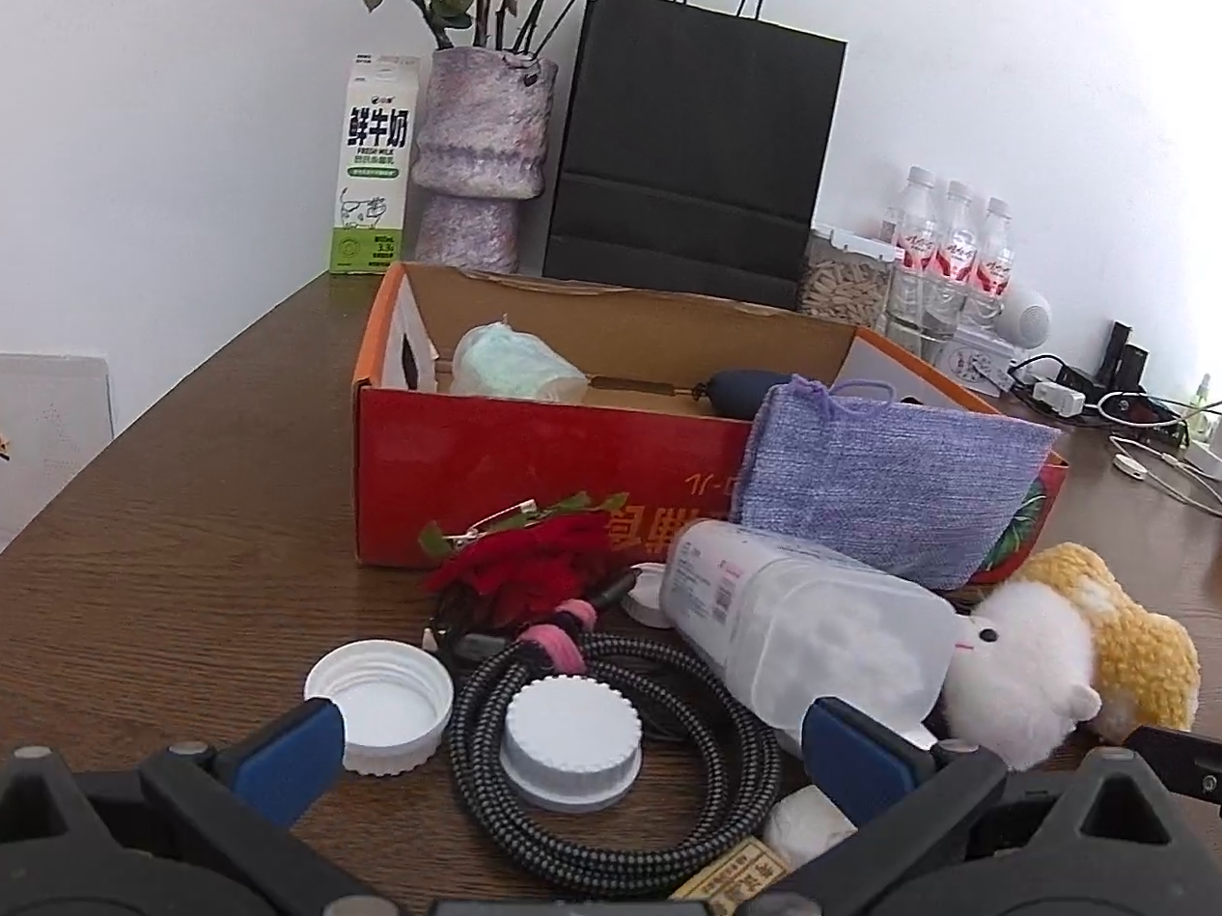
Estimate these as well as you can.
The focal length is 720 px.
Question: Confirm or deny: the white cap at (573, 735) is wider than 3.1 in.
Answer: No.

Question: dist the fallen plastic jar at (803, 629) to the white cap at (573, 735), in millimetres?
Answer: approx 67 mm

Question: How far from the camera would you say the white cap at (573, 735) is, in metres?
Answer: The camera is 0.188 m from the white cap at (573, 735).

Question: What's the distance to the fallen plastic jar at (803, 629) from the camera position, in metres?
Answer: 0.178 m.

